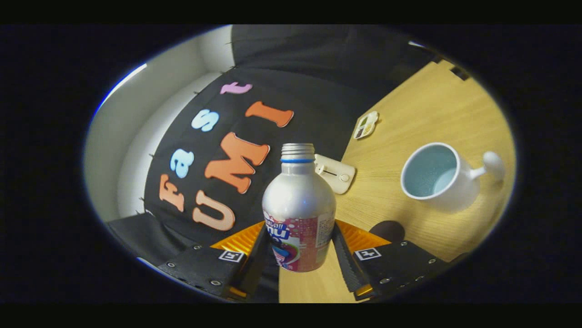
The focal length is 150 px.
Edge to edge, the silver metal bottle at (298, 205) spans 5.7 cm.
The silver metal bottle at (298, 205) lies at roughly 9.9 cm from the camera.
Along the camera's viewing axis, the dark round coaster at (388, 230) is 20.9 cm out.
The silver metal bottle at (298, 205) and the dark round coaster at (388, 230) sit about 22.1 cm from each other.
